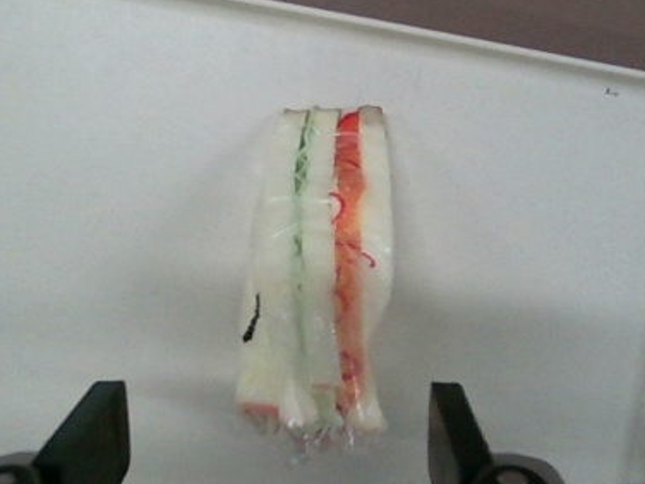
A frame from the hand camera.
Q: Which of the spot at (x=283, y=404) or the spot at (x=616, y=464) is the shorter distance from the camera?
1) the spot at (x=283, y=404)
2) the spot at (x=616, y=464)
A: 1
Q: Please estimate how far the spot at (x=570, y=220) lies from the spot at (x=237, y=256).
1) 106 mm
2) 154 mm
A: 2
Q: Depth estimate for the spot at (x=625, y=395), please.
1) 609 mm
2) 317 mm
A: 2
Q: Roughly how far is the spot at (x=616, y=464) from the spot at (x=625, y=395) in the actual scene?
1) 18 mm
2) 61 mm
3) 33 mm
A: 3
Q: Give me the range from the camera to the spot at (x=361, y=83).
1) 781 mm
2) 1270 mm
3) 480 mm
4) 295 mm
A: 4
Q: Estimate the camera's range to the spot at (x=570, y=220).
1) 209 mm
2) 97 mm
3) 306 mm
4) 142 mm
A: 3
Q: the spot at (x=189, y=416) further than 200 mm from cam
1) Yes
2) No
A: 1
